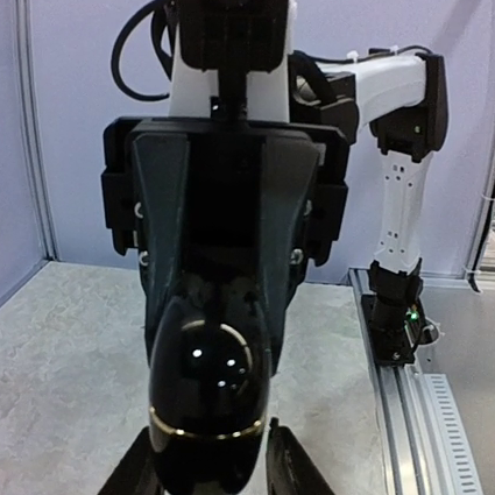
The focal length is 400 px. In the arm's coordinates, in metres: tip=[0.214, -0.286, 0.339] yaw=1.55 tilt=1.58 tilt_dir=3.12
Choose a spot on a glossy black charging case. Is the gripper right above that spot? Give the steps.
Glossy black charging case: pixel (206, 397)
Going straight down, the gripper lands at: (216, 445)
Offset right in the image ≈ -0.002 m
Offset up in the image ≈ -0.009 m (measured in the arm's xy plane; from this camera angle, the point appears above the landing spot)
Image right, in the arm's axes = (cos(yaw), sin(yaw)) = (cos(1.55), sin(1.55)) = (0.021, 1.000)
Image up, in the arm's axes = (-sin(yaw), cos(yaw)) = (-1.000, 0.021)
Move = offset right * image right + offset up * image up = -0.002 * (0.021, 1.000) + (-0.009) * (-1.000, 0.021) = (0.009, -0.002) m
Target = tip + move = (0.214, -0.286) + (0.009, -0.002) = (0.223, -0.288) m
Distance to move = sqrt(0.009^2 + (-0.002)^2) = 0.009 m
Lined up (within 0.02 m)? 0.009 < 0.02, so yes
